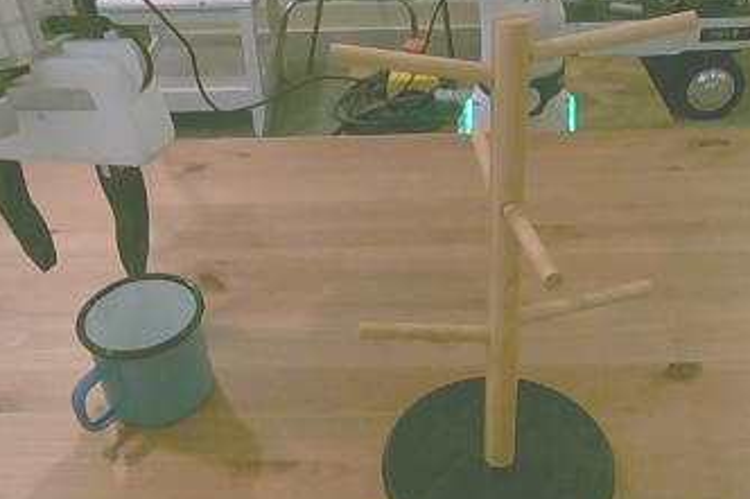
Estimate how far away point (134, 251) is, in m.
0.627
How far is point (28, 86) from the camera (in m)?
0.568
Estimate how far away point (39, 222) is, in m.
0.660
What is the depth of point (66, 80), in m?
0.549
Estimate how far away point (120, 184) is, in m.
0.593
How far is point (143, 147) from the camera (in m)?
0.554
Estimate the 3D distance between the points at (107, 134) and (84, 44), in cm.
5.8
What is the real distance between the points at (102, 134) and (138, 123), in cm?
3.0
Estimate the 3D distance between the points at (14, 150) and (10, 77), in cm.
6.4
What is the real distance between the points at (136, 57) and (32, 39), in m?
0.067
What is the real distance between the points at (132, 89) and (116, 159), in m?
0.052
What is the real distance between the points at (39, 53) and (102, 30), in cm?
4.9
